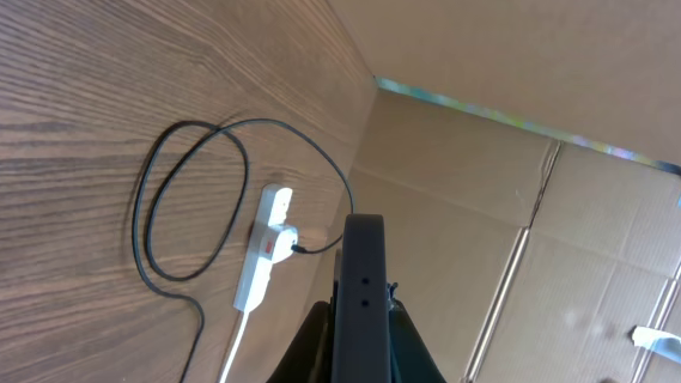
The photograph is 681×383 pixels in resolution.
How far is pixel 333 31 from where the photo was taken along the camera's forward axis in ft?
1.99

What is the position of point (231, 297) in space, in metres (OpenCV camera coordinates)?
(-0.165, 0.161, 0.594)

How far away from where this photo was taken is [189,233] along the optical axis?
441 millimetres

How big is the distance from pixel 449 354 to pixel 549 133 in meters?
0.55

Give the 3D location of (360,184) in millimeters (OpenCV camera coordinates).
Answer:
(52, -17, 977)

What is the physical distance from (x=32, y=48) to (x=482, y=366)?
0.97 metres

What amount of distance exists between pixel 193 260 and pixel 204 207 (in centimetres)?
6.7

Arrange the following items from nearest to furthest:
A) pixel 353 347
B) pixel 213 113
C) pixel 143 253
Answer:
pixel 353 347 < pixel 143 253 < pixel 213 113

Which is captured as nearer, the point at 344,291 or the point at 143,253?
the point at 344,291

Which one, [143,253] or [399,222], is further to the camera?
[399,222]

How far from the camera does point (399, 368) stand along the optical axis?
0.215 feet

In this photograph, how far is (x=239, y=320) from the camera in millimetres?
648

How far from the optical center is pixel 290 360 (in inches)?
2.54

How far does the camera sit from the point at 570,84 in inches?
21.99

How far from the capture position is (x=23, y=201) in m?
0.26

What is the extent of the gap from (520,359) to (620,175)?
0.46 meters

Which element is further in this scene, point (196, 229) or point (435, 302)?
point (435, 302)

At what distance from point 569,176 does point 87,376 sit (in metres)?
0.91

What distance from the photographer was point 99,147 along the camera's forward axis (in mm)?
295

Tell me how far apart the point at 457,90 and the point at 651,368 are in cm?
70.9

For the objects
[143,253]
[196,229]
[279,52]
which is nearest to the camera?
[143,253]

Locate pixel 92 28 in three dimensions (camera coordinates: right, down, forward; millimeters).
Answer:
(-166, -109, 258)

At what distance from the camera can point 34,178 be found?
257 millimetres
